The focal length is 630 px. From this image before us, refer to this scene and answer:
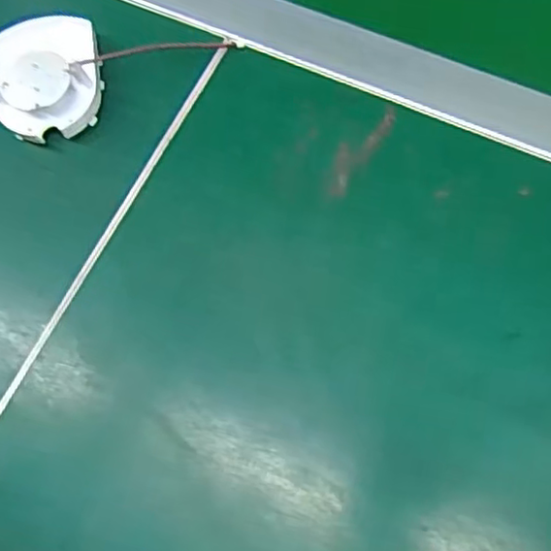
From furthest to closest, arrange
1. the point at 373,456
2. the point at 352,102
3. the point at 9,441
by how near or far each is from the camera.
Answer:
1. the point at 352,102
2. the point at 9,441
3. the point at 373,456

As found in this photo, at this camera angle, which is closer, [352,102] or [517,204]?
[517,204]

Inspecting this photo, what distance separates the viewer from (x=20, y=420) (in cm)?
33.8

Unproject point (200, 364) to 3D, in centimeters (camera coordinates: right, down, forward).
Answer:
(-3.8, 4.6, 32.8)

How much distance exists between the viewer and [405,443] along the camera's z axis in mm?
303

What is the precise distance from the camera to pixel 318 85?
0.38 metres

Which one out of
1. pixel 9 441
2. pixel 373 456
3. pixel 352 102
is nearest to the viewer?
pixel 373 456

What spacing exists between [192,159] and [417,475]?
0.21 meters

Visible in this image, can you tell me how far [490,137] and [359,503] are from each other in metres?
0.21

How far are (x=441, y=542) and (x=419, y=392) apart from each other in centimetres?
7.2

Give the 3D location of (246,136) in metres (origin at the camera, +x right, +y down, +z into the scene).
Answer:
(-0.015, -0.079, 0.372)

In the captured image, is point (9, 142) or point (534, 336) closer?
point (534, 336)

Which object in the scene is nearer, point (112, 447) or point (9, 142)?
point (112, 447)

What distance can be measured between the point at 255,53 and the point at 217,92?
35 millimetres

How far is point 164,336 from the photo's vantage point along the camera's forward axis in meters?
0.34

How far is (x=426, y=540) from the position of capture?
28.6 centimetres

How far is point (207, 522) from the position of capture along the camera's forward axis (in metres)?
0.30

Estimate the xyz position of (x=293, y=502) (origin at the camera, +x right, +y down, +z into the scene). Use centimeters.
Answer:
(0.9, 11.0, 30.2)

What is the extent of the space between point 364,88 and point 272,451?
21.5cm

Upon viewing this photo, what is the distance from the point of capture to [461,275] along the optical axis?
1.067 ft

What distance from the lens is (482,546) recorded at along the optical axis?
28.2 centimetres

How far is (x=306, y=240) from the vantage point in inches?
13.50

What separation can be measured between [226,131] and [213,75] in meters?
0.04
